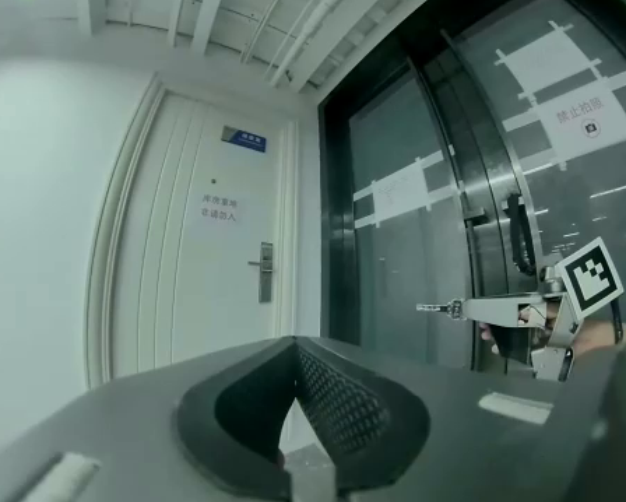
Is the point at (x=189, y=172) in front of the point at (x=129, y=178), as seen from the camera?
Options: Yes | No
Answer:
No
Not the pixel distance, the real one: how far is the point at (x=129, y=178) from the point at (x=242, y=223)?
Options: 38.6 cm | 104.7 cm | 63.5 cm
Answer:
63.5 cm
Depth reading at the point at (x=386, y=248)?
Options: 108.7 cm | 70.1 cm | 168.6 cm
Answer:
108.7 cm
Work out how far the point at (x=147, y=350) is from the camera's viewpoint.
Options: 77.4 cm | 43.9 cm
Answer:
77.4 cm
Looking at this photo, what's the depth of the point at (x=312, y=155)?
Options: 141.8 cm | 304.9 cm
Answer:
141.8 cm
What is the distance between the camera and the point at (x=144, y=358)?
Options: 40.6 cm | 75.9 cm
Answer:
75.9 cm
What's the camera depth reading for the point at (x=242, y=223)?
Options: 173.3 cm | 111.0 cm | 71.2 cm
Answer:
111.0 cm
